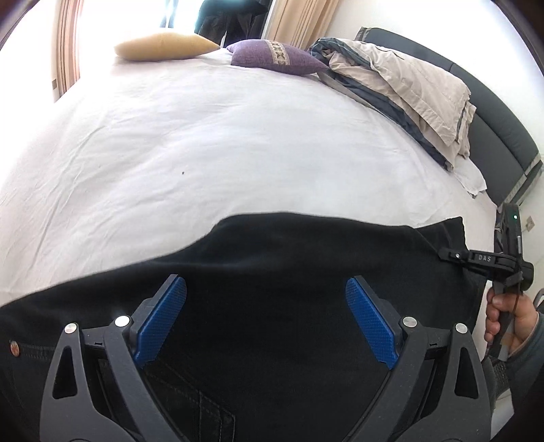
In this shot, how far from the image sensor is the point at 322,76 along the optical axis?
0.85 meters

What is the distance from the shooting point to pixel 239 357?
0.418 feet

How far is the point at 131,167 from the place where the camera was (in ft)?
0.71

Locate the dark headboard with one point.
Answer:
[493, 112]

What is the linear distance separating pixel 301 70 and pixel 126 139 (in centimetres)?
79.5

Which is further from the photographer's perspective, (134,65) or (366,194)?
(134,65)

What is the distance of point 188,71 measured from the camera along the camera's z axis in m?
0.50

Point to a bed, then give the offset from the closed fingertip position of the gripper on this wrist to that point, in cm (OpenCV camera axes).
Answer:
[204,136], offset (-9.4, -16.2, 16.3)

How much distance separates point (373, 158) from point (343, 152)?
0.10 metres

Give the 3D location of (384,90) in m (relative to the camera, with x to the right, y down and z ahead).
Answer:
(0.534, -0.583, 0.711)

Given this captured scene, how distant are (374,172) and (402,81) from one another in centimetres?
69.0

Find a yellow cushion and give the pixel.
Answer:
(163, 48)

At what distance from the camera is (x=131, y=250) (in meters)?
0.16

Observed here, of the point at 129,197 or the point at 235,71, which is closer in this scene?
the point at 129,197

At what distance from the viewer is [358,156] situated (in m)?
0.40

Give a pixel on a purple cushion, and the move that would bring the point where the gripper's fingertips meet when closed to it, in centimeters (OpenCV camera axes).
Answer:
(275,56), offset (3.9, -70.1, 54.1)

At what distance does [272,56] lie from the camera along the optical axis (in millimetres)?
668

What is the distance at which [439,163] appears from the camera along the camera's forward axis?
72.8 cm

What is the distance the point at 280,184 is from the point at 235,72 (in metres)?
0.56

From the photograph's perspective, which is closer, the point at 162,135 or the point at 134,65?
the point at 162,135

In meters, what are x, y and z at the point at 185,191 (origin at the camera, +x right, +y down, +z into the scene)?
(-0.089, -0.032, 0.218)
